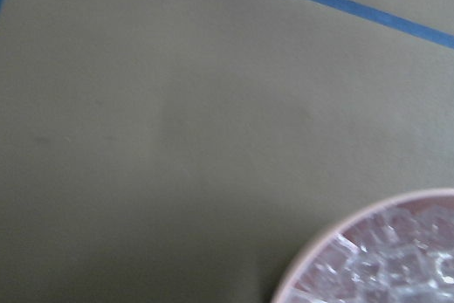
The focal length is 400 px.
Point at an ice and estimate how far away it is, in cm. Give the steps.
Pixel: (406, 265)
Edges: (385, 271), (424, 261)
Span in pixels = sqrt((424 - 385)^2 + (271 - 261)^2) = 40 px
Physical span: about 2.5 cm
Depth = focal length * physical span / span in pixels = 400 * 2.5 / 40 = 25.0 cm
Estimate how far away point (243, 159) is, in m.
0.306
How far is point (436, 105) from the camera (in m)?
0.317
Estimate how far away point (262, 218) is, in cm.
30.4
